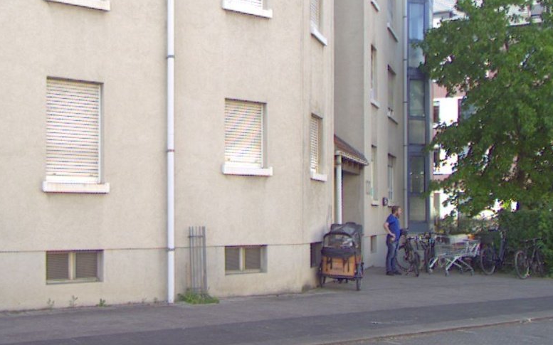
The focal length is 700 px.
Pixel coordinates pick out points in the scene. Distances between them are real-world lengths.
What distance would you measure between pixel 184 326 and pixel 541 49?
53.9 ft

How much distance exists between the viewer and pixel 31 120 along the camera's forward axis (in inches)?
391

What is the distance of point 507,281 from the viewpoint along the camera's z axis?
16.3 metres

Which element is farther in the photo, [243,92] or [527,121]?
[527,121]

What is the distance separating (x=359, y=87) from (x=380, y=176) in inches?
164

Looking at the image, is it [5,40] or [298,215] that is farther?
[298,215]

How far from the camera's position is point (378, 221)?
60.3 ft

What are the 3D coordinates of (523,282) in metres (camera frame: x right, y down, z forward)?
(5.08, 2.25, 15.98)

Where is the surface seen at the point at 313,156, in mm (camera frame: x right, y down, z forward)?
(731, -324, 15374)

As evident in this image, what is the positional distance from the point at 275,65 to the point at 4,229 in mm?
5990

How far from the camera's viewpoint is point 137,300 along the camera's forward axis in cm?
1058

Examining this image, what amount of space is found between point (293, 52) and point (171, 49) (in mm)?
2772

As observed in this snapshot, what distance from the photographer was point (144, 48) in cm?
1140

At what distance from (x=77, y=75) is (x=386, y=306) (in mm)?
5868

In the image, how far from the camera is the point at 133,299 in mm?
10913

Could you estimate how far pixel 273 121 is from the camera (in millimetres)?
13251

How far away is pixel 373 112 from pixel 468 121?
432 cm

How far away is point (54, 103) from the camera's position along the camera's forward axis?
33.9 feet

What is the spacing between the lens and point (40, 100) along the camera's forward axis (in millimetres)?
10170

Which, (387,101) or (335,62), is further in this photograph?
(387,101)

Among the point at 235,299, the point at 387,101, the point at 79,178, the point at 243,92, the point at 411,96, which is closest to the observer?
the point at 79,178

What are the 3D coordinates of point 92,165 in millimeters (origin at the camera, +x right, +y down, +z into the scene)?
(-2867, -122, 10692)

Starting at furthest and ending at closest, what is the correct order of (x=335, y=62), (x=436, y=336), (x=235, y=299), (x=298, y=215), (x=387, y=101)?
(x=387, y=101) > (x=335, y=62) > (x=298, y=215) > (x=235, y=299) > (x=436, y=336)
